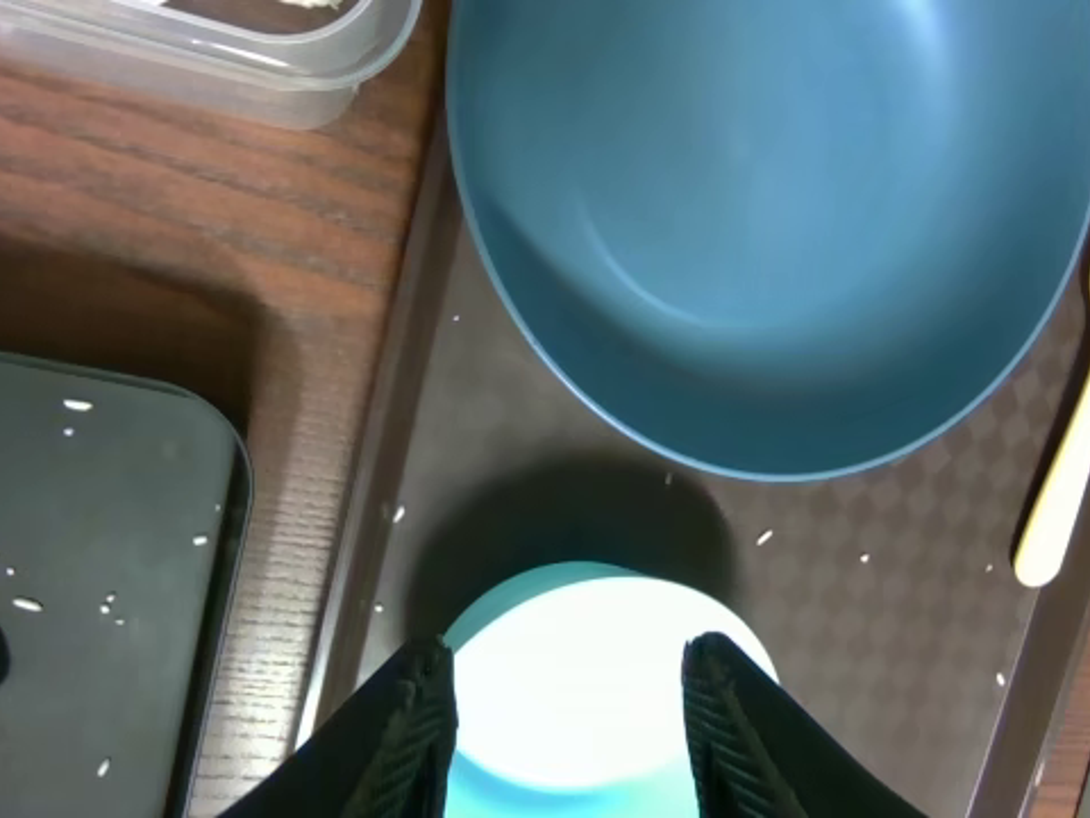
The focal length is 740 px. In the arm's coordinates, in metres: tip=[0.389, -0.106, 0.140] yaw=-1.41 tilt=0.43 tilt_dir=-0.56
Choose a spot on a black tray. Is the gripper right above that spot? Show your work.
Black tray: pixel (923, 650)
Going straight down, the gripper lands at: (425, 458)
Gap right in the picture ≈ 0.196 m
Gap up in the picture ≈ -0.089 m
Picture right, in the arm's axes = (cos(yaw), sin(yaw)) = (cos(-1.41), sin(-1.41)) = (0.160, -0.987)
Picture up, in the arm's axes = (-sin(yaw), cos(yaw)) = (0.987, 0.160)
Move = gap right × picture right + gap up × picture up = 0.196 × (0.160, -0.987) + (-0.089) × (0.987, 0.160) = (-0.056, -0.208) m
Goal = tip + move = (0.389, -0.106) + (-0.056, -0.208) = (0.333, -0.314) m
Length of the move = √((-0.056)² + (-0.208)²) = 0.215 m
Lined up (within 0.02 m)? 0.215 ≥ 0.02, so no
